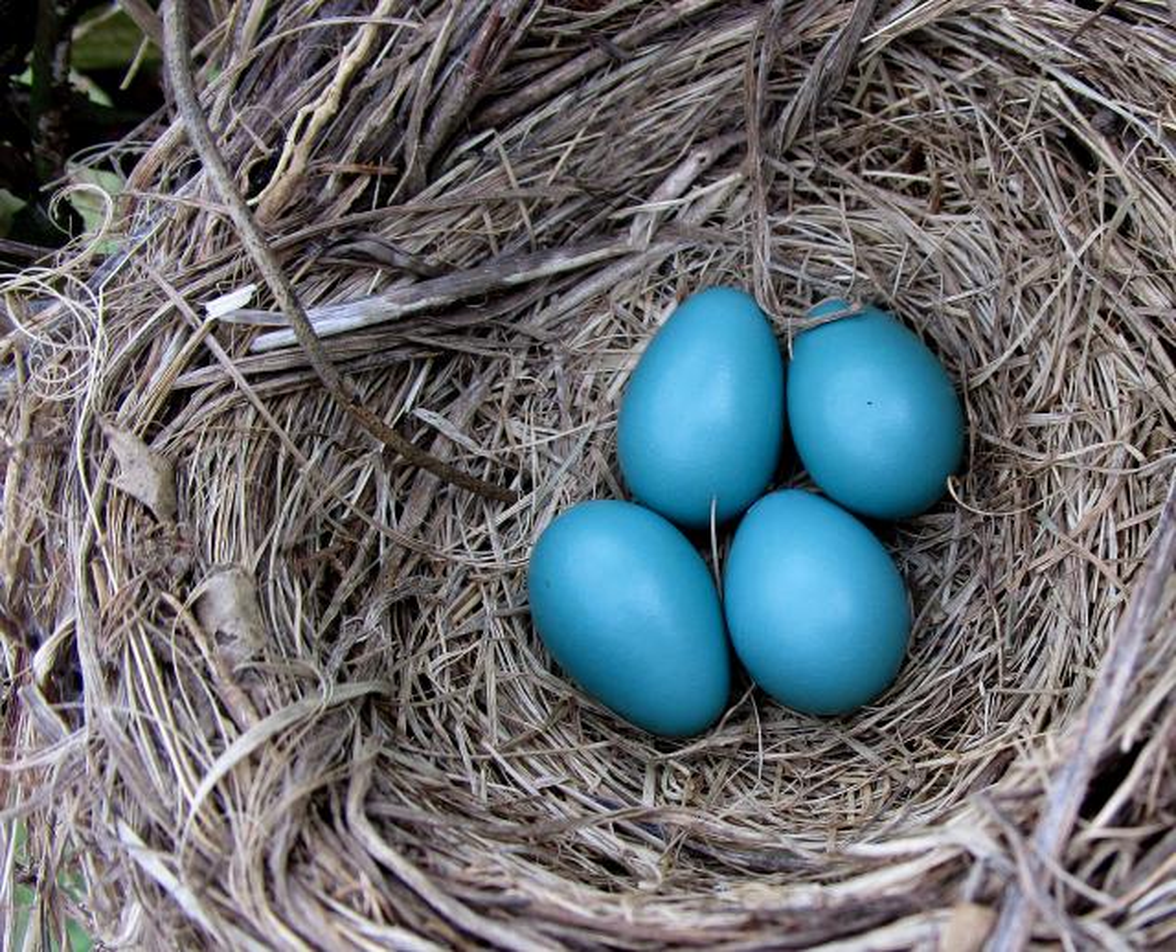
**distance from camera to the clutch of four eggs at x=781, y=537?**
21.0 cm from the camera.

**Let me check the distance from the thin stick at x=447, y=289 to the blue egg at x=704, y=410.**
roughly 3.4 cm

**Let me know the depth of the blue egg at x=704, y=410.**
Its depth is about 21.4 cm.

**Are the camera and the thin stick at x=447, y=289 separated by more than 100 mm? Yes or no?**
yes

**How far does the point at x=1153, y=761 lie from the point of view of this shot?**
Its depth is about 17.1 cm.

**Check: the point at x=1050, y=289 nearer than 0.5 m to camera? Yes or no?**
yes

